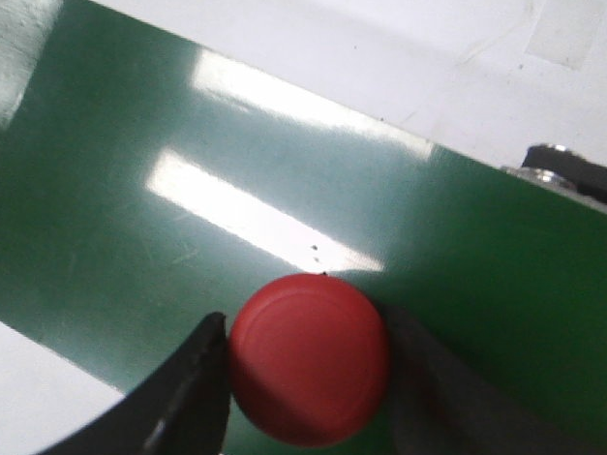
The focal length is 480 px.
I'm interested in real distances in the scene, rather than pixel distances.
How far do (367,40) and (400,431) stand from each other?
0.761ft

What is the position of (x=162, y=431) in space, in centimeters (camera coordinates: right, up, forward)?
(-2.0, -2.9, 6.8)

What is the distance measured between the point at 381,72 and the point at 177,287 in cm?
16.6

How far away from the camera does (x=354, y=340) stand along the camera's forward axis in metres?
0.098

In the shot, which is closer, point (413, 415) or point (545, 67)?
point (413, 415)

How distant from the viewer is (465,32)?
268 mm

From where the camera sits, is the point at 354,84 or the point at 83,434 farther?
the point at 354,84

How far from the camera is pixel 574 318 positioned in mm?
177

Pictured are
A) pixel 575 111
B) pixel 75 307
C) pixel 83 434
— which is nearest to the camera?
pixel 83 434

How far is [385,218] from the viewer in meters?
0.190

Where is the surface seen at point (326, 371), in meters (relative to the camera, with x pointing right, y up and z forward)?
(0.005, -0.029, 0.097)

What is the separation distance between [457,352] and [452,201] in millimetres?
57

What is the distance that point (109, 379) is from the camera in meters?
0.199

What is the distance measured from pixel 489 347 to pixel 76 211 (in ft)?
0.584

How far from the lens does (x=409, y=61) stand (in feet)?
0.888

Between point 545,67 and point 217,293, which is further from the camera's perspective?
point 545,67

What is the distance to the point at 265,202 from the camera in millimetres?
198

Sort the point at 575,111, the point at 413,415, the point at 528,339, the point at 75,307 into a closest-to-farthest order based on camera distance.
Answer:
the point at 413,415
the point at 528,339
the point at 75,307
the point at 575,111

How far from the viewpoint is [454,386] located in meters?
0.079

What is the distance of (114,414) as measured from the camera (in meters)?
0.074

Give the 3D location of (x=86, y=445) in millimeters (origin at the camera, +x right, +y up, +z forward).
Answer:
(-29, -29, 65)

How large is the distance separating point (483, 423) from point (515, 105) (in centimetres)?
23.1

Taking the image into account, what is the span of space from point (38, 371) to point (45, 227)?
11.5 cm
